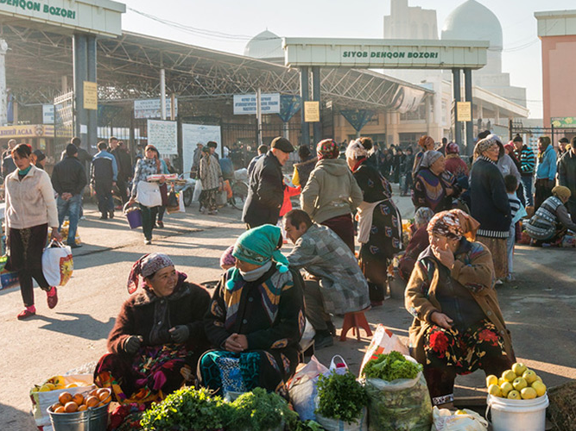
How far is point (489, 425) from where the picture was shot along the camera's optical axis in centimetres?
361

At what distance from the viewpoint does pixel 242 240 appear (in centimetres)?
400

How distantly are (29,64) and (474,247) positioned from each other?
28865 mm

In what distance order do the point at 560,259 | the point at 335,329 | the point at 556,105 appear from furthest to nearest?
the point at 556,105 > the point at 560,259 > the point at 335,329

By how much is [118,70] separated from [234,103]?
5.74m

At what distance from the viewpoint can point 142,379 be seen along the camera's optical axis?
403 centimetres

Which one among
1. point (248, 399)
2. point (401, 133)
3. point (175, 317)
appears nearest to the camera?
point (248, 399)

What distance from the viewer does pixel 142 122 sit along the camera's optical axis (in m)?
28.8

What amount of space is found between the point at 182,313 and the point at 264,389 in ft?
2.93

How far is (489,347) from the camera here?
4.00 meters

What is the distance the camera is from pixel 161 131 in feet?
60.5

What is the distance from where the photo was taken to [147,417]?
11.0ft

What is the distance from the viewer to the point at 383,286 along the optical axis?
7.01 metres

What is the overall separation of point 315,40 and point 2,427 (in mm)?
19141

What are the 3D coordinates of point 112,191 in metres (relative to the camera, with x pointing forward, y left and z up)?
(15.29, 4.21, 0.57)

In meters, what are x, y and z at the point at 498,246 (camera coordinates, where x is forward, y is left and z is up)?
(7.12, -2.34, -0.35)

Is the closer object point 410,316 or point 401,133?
point 410,316

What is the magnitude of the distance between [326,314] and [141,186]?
6.29 m

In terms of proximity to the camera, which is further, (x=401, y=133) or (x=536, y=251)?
(x=401, y=133)

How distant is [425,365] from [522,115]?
72803 mm

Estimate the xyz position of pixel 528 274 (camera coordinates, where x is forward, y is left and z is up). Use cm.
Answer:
(845, -318, -78)

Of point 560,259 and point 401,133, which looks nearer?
point 560,259

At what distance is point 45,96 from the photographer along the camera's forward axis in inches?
1579
